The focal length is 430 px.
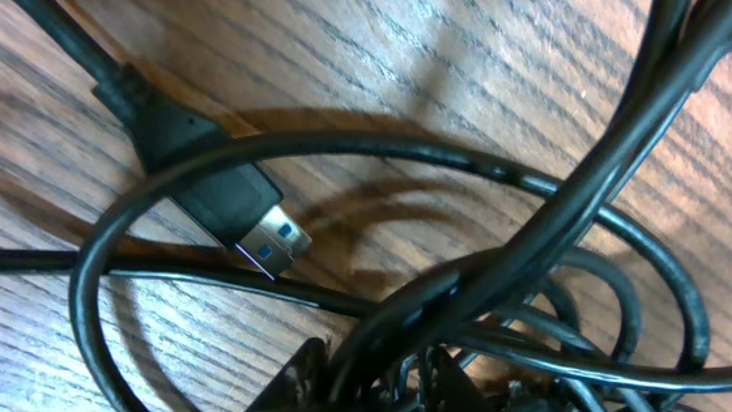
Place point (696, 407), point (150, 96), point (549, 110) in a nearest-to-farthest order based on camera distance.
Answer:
point (150, 96)
point (549, 110)
point (696, 407)

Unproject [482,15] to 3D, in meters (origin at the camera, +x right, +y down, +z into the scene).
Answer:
(0.025, -0.040, 0.089)

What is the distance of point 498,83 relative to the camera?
0.096 metres

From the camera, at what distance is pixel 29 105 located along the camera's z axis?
0.256ft

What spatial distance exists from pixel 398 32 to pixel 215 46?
0.036m

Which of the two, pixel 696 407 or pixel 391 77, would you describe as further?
pixel 696 407

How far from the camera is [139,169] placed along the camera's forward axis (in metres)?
0.086

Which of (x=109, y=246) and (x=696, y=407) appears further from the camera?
(x=696, y=407)

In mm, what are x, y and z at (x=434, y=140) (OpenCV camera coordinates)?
(16, -15, 96)

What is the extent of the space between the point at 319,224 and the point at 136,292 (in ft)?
0.141

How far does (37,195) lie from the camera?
0.083m

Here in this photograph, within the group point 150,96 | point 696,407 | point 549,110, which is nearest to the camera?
point 150,96

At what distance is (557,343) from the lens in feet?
0.388

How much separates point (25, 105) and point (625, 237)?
0.138 metres

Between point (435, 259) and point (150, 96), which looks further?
point (435, 259)

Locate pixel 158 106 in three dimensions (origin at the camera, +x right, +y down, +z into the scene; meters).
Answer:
(-0.038, -0.018, 0.079)

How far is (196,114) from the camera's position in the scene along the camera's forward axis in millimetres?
81

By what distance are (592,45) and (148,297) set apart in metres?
0.117

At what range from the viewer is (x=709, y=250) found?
0.131 metres

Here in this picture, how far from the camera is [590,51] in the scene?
0.320 ft

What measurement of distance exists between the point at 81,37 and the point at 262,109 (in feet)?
0.105

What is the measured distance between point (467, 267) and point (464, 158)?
27 mm

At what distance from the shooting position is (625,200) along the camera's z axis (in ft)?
0.380
